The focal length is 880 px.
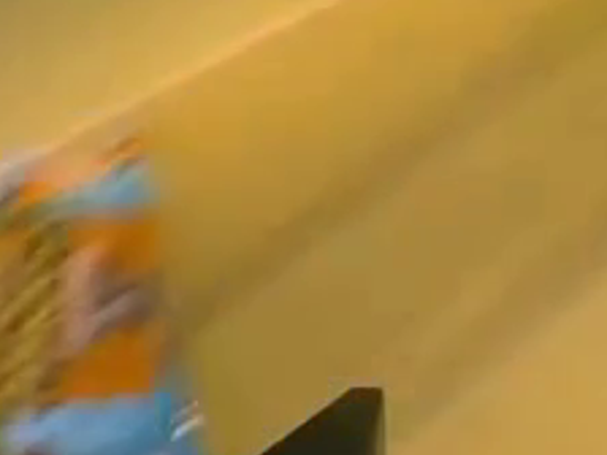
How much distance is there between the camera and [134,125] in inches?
7.62

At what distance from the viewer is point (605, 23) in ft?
0.702

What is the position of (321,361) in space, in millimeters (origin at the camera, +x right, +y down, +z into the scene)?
(4, 29, 187)

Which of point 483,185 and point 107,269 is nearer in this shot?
point 107,269

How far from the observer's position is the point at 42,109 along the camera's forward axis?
190mm

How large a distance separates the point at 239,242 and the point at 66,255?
4.0 cm

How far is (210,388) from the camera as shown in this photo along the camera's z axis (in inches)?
7.22

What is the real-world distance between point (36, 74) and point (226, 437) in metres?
0.083

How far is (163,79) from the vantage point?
19.7 centimetres

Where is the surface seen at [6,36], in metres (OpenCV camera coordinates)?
(-0.058, -0.038, 0.194)

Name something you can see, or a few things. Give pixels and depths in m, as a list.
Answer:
- orange-and-blue bar [79,377]: 0.156 m

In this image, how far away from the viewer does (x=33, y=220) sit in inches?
6.55

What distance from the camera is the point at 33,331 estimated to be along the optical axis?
0.523 feet

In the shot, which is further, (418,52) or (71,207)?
(418,52)

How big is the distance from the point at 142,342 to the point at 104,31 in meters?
0.072

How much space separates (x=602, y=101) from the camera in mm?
210

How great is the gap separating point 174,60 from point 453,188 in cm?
6.6
